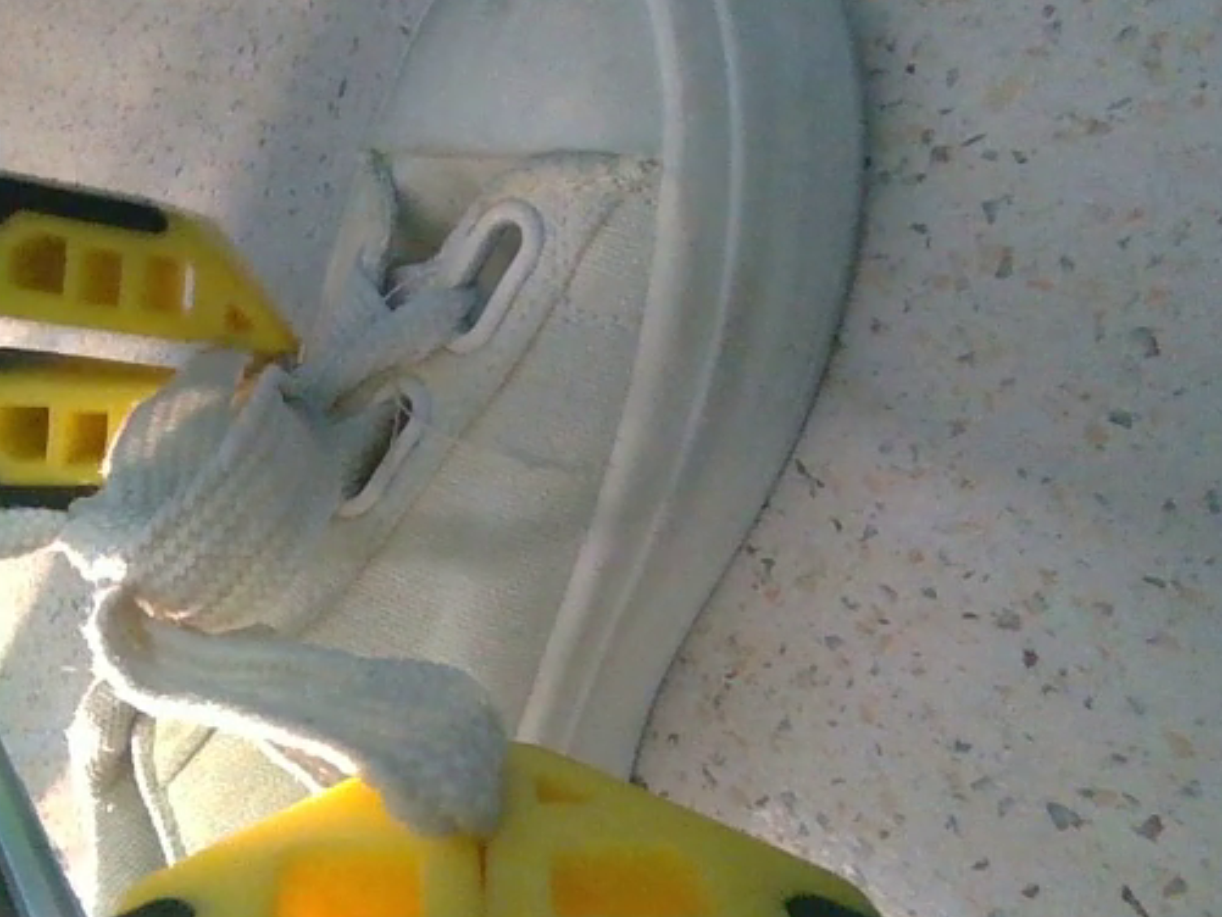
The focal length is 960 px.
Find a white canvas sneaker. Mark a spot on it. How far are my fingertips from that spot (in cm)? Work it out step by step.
Where the fingertips would meet: pixel (486, 796), depth ≈ 9.3 cm
White canvas sneaker: pixel (513, 457), depth ≈ 13.9 cm
Ahead = object depth − fingertip depth = 13.9 − 9.3 = 4.6 cm
Right of the fingertips ≈ 0.5 cm
Down from the fingertips ≈ -3.2 cm
Straight-line distance = √(ahead² + right² + down²) = √(4.6² + 0.5² + (-3.2)²) = 5.6 cm
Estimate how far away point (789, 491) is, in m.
0.162
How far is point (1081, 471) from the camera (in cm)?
13.1
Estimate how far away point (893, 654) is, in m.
0.147
